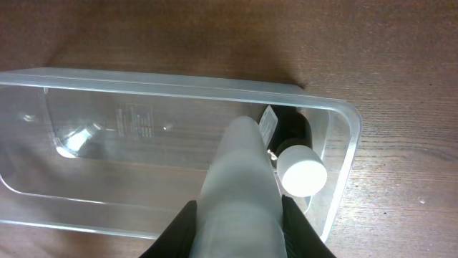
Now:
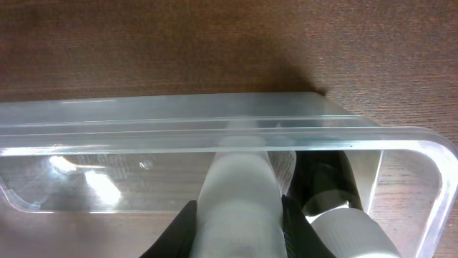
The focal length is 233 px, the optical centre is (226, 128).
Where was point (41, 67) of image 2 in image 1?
[99, 41]
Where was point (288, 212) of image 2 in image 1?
on the gripper
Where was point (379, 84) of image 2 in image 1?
[344, 69]
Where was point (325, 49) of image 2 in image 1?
[306, 40]
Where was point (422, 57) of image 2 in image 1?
[374, 51]
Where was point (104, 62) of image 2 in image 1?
[146, 41]
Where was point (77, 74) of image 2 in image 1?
[125, 49]
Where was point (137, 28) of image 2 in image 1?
[174, 17]
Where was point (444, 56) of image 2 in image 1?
[389, 51]
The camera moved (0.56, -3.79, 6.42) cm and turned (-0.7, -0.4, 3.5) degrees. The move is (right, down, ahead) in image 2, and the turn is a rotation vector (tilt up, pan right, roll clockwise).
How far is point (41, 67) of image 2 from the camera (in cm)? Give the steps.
Same point in image 1: (99, 41)
Lens distortion: small
With the camera's turn undone = (99, 41) rotated by (0.7, 0.4, -3.5) degrees = (95, 46)
Disparity in x = 95 - 41 = 54 px
Pixels from centre = 95 - 226 = -131 px
Depth = (focal length × move right - pixels from centre × move ahead) / disparity = (233 × 0.56 - (-131) × 6.42) / 54 = (130.48 - (-841.02)) / 54 = 971.5 / 54 = 18.0 cm
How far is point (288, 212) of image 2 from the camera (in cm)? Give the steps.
Same point in image 1: it moves with the camera, so can't triangulate
Estimated depth ≈ 8.0 cm
